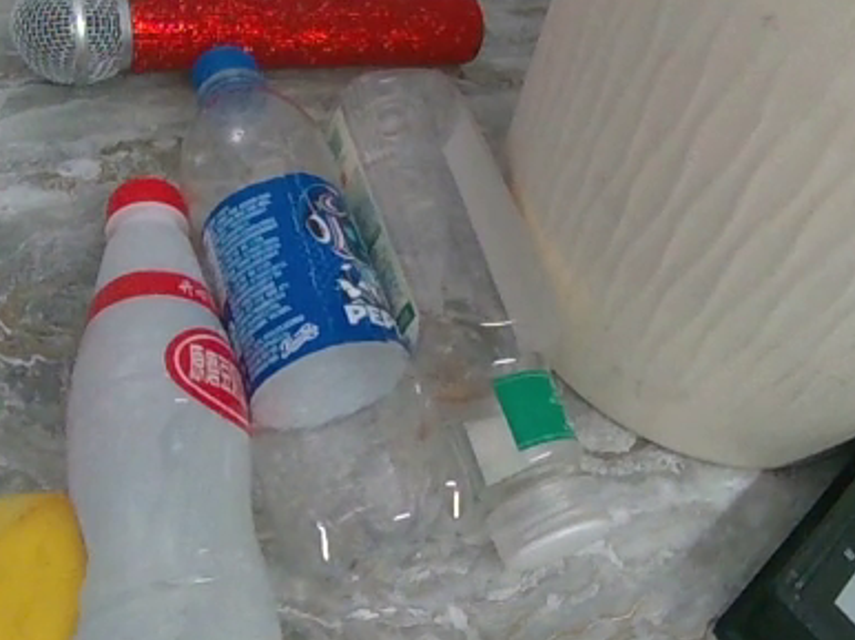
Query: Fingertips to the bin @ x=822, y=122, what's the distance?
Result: 163 mm
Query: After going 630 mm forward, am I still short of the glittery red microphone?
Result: No
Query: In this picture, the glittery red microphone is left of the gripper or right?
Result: Left
